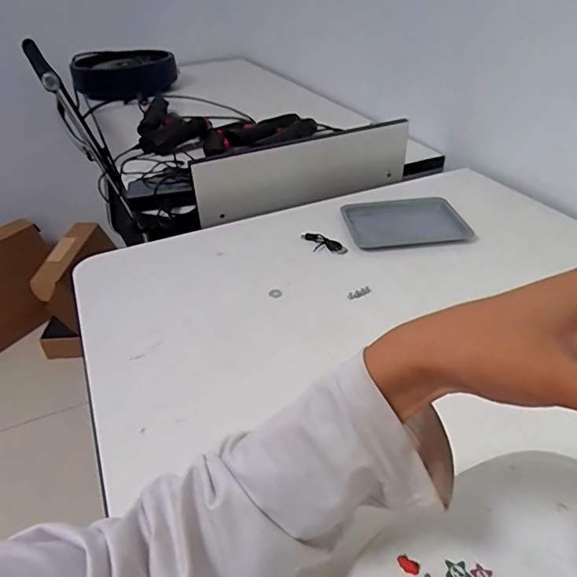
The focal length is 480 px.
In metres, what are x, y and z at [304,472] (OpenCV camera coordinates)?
(0.008, 0.096, 0.252)

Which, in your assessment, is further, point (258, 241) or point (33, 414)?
point (33, 414)

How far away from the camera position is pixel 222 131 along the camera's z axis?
0.999 meters

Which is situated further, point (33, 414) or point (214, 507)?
point (33, 414)

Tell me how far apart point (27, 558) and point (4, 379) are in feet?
4.747

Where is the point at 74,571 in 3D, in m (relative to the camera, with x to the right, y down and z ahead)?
(-0.106, 0.140, 0.239)

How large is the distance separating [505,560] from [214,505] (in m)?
0.178

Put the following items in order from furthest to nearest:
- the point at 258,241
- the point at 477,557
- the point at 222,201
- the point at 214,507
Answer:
the point at 222,201 > the point at 258,241 > the point at 477,557 > the point at 214,507

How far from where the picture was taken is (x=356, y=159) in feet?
2.759

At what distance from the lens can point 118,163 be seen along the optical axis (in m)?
0.947

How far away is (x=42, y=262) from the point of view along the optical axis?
4.789 ft

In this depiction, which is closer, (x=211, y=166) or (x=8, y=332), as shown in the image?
(x=211, y=166)

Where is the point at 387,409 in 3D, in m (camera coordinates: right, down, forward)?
(0.049, 0.061, 0.241)

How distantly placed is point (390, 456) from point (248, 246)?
46.9 centimetres

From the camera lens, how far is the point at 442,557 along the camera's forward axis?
0.957ft

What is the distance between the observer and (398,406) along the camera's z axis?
0.242 m

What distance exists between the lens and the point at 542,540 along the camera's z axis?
0.966 ft

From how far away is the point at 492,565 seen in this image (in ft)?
0.940

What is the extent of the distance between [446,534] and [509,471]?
73 mm

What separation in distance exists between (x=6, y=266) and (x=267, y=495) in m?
1.450

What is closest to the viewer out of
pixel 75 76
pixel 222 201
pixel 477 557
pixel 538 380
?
pixel 538 380

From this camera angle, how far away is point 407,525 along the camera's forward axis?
312 millimetres

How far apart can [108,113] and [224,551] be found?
4.000 feet
